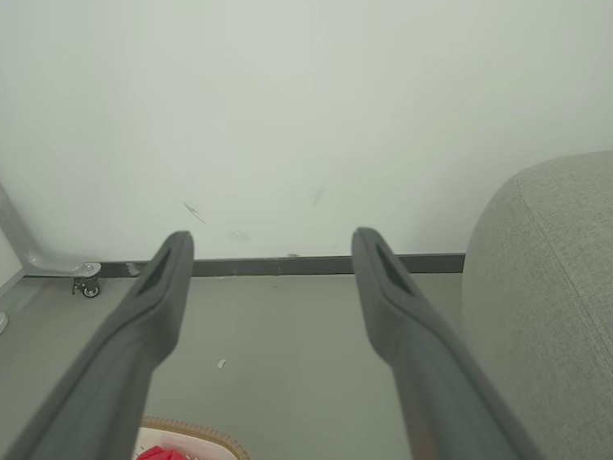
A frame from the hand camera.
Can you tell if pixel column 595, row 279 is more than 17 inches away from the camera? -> no
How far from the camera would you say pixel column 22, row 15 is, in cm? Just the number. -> 58.7
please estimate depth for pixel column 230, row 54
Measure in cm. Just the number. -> 59.5
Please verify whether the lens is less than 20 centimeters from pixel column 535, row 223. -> no
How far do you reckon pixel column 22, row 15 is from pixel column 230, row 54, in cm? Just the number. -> 35.5
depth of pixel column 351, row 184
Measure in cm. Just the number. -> 70.3
